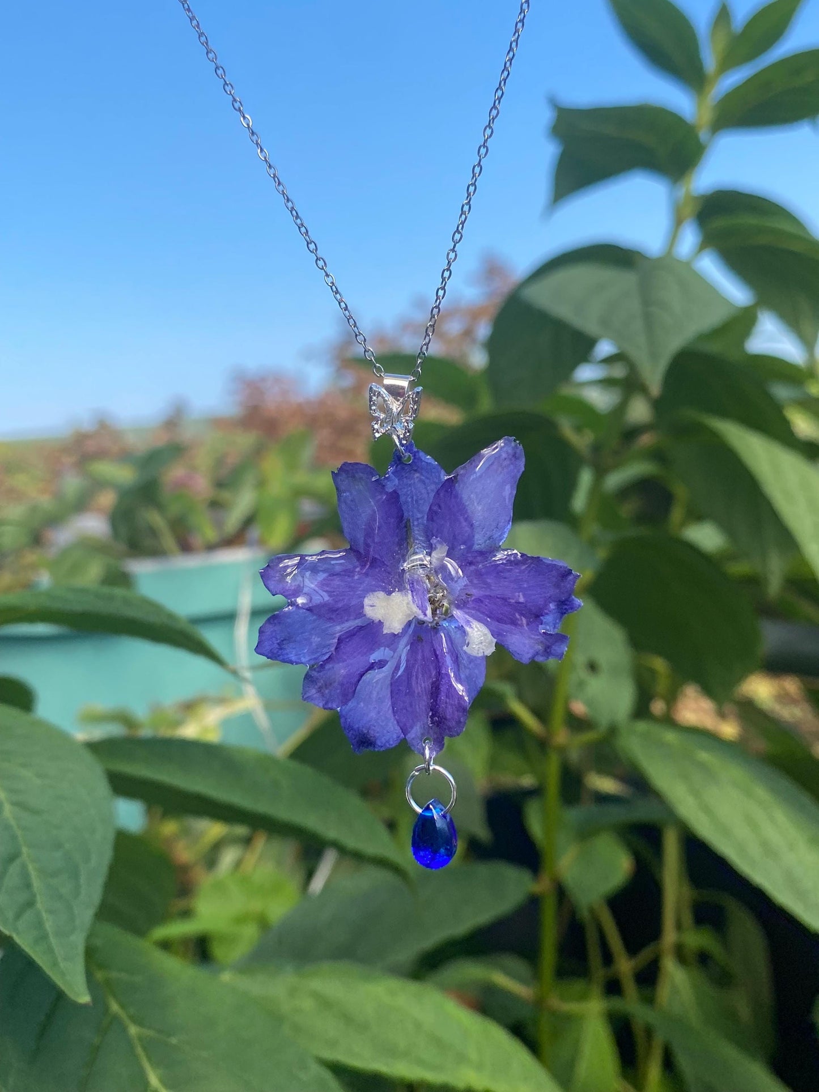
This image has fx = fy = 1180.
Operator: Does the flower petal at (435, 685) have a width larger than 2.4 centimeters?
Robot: no
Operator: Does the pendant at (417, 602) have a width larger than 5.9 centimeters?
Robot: no
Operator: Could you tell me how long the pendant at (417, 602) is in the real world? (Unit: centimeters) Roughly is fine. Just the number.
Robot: 6
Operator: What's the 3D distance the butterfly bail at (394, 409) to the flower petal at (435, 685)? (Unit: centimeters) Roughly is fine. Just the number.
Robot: 4
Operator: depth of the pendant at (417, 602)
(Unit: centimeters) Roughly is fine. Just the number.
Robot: 14
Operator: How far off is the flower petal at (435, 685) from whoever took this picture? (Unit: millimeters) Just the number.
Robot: 143
